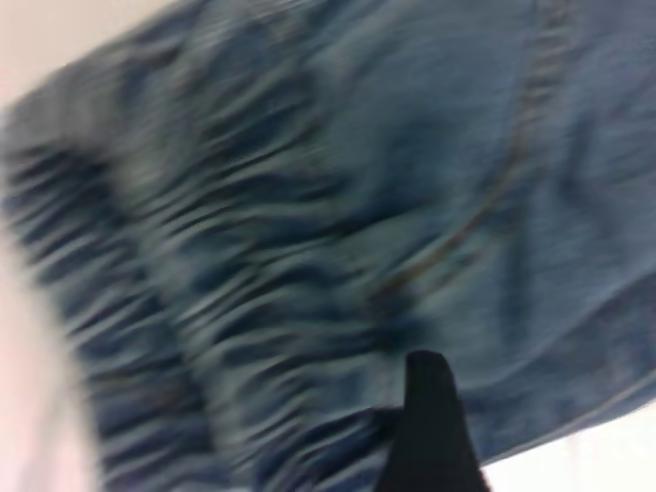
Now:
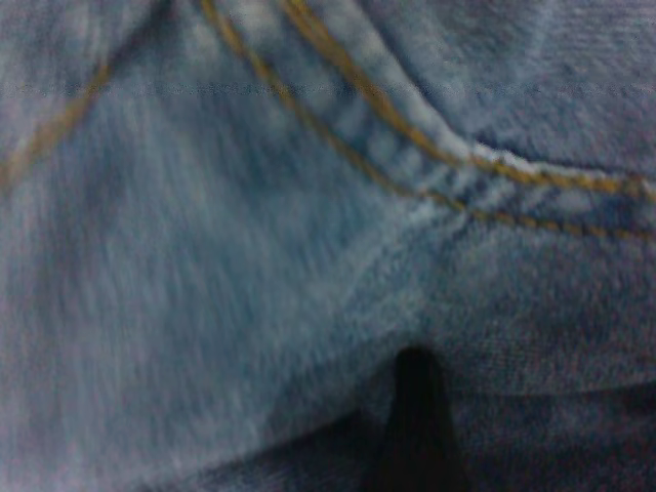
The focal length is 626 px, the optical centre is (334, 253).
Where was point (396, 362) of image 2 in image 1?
moved
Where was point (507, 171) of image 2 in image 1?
out of view
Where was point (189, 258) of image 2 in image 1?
out of view
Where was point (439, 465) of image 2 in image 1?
on the gripper
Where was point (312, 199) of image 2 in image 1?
out of view
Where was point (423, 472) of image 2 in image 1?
on the gripper
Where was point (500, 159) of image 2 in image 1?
out of view
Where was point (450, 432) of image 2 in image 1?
on the gripper
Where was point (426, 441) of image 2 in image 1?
on the gripper
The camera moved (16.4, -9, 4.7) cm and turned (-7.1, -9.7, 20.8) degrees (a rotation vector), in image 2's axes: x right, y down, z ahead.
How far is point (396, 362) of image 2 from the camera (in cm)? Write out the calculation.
Match in image 1: it moved, so can't triangulate
Estimated depth ≈ 12.4 cm
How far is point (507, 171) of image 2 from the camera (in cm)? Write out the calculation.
Match in image 1: out of view, so can't triangulate
Estimated depth ≈ 12.2 cm
